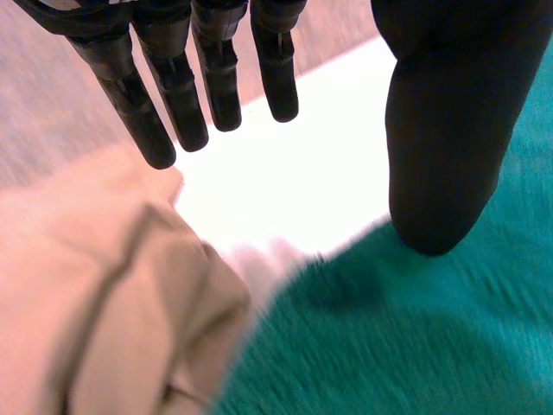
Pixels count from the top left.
depth of pixel column 85, row 263
I need it in centimetres. Digits only. 17.2
For this image, is the camera closer to pixel column 223, row 375 or not, when compared with pixel column 101, row 119? Answer yes or no. yes
Estimate the true distance between pixel column 131, row 219 and pixel column 102, row 109. I need it in centimetres. Digits only. 40.2
Is the separation between pixel column 200, row 278 and the camera under 40 centimetres? Answer yes or no. yes
What's the distance from my viewpoint to pixel column 131, row 219? I need it in centimetres. Digits only. 20.5
Hey, which is nearer the camera, pixel column 102, row 109 or pixel column 95, row 229? pixel column 95, row 229
What's the length of the vector from pixel column 85, row 263 to pixel column 95, row 229? I need it in centimetres. Digits only. 2.4
